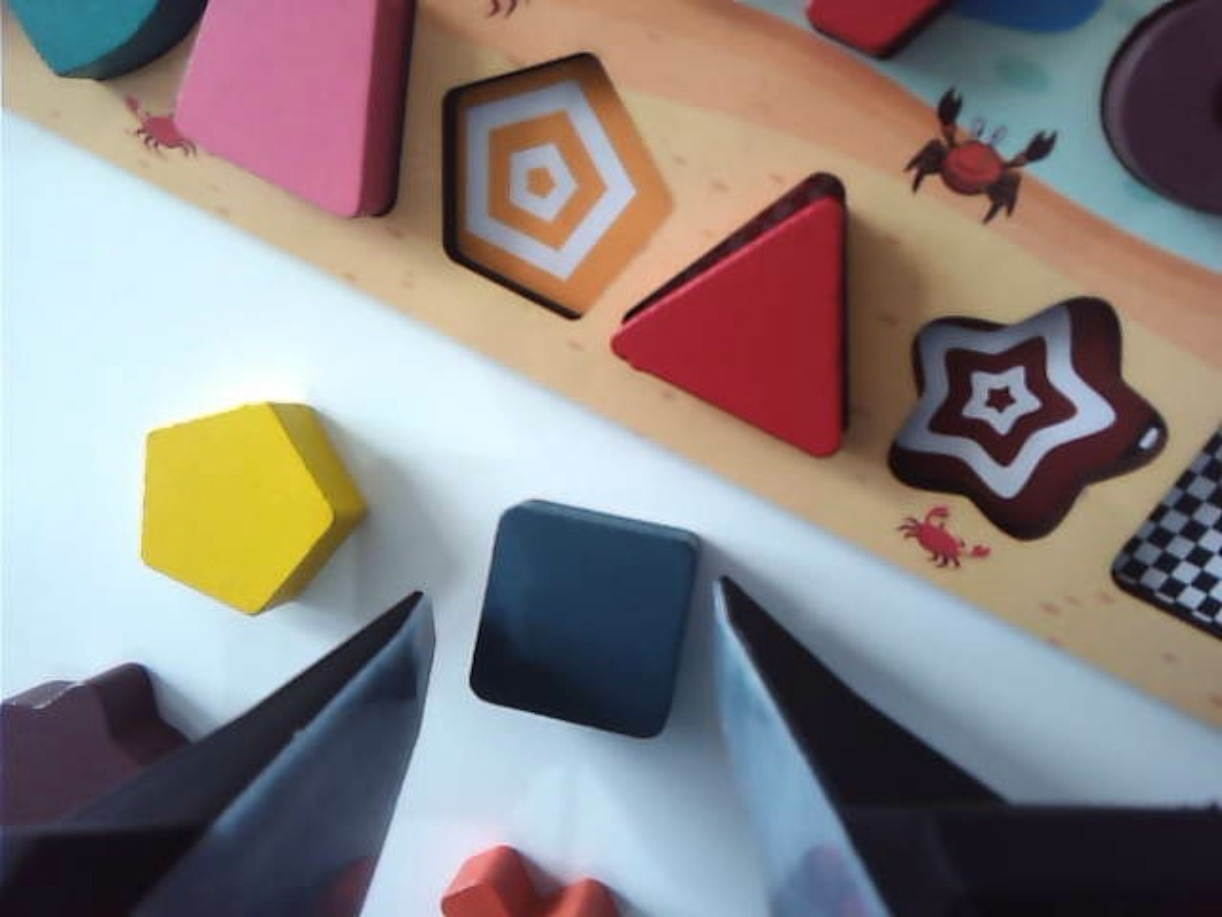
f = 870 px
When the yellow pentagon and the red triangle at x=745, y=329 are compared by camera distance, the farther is the yellow pentagon.
